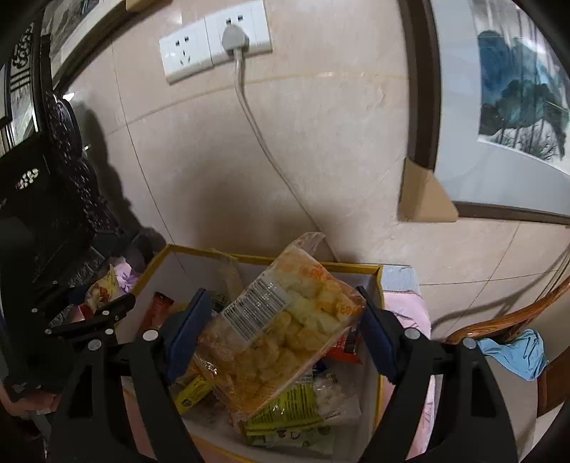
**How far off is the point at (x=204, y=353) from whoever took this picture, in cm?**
10.0 centimetres.

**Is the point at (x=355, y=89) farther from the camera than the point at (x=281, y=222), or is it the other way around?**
The point at (x=281, y=222).

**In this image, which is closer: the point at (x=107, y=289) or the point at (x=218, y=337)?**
The point at (x=218, y=337).

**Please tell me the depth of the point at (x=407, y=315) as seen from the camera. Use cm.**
29.0 centimetres.

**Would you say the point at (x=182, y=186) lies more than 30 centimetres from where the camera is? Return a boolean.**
True

